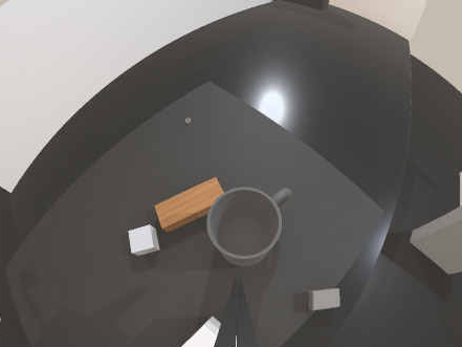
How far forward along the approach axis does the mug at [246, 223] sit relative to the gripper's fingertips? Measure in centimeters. Roughly 12.6 cm.
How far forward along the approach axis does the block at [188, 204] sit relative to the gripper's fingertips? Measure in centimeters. Roughly 12.8 cm.
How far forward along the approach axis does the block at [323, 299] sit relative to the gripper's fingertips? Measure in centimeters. Roughly 4.2 cm.
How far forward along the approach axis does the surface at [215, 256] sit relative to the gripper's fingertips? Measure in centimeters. Roughly 10.0 cm.
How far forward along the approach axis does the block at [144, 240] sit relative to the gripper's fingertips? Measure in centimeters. Roughly 9.4 cm.
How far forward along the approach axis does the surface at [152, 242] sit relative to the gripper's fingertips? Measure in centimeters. Roughly 9.2 cm.
